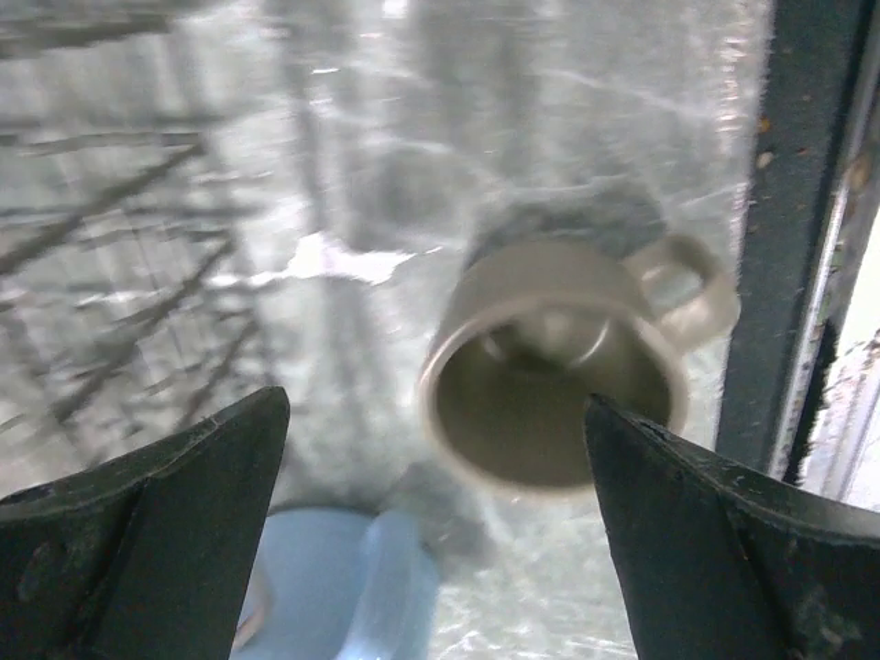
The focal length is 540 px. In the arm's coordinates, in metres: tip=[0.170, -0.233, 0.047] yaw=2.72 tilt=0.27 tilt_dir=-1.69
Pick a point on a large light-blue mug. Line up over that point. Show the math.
Large light-blue mug: at (337, 591)
Where the gripper would land: (442, 401)
Offset right in the picture ≈ -0.043 m
Offset up in the picture ≈ -0.107 m
Picture right, in the arm's axes = (cos(yaw), sin(yaw)) = (cos(2.72), sin(2.72)) = (-0.912, 0.409)
Picture up, in the arm's axes = (-sin(yaw), cos(yaw)) = (-0.409, -0.912)
Move = offset right * picture right + offset up * picture up = -0.043 * (-0.912, 0.409) + (-0.107) * (-0.409, -0.912) = (0.083, 0.080) m
New position = tip + move = (0.170, -0.233) + (0.083, 0.080) = (0.253, -0.153) m
Length of the move = sqrt(0.083^2 + 0.080^2) = 0.115 m
Lined up already (within 0.02 m)? 0.115 >= 0.02, so no
